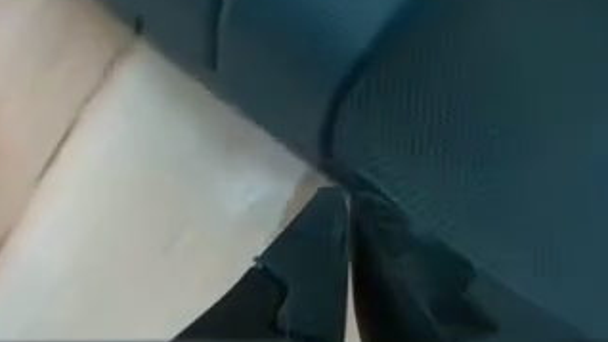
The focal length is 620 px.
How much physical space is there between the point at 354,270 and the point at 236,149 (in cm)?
4.9

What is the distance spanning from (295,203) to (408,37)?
4.3cm

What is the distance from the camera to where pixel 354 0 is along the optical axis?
0.09 meters

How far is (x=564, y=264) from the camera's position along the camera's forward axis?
13.5 cm

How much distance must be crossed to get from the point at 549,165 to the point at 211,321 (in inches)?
3.86

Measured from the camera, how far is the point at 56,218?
12.2 centimetres

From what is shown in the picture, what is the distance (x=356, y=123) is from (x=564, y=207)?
0.165 feet

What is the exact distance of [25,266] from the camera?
0.397 feet

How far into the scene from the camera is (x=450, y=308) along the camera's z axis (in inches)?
2.61

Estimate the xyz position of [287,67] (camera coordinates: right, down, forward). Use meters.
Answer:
(-0.003, -0.017, 0.100)

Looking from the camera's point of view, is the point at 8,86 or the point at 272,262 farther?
the point at 8,86

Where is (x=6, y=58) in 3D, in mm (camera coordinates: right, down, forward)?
(-60, -23, 121)

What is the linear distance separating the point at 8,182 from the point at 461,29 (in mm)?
99

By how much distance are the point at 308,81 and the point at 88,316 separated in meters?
0.07

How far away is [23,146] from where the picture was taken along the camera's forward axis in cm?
12.1

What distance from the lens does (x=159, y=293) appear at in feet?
0.42

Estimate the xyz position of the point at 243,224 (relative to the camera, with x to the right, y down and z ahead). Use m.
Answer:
(-0.013, 0.011, 0.131)

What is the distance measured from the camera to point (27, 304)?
121 millimetres

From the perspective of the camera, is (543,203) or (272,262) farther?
(543,203)

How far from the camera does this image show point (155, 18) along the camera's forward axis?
0.365 ft
